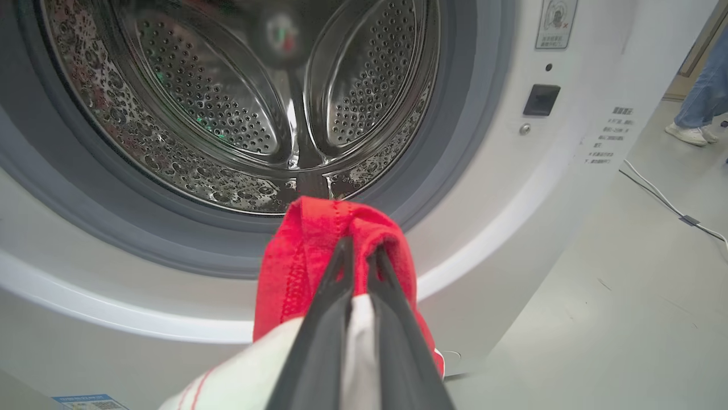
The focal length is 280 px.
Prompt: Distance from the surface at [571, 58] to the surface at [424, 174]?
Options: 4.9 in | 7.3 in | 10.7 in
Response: 4.9 in

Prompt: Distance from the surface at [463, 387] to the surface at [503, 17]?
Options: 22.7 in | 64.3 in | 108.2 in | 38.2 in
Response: 22.7 in

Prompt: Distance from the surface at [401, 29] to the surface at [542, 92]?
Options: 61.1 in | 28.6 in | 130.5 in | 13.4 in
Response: 13.4 in

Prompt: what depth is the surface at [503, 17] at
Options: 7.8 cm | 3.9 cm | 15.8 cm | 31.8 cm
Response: 15.8 cm

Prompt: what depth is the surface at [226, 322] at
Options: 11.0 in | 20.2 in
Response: 11.0 in

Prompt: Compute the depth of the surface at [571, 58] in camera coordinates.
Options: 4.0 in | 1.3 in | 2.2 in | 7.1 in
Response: 7.1 in

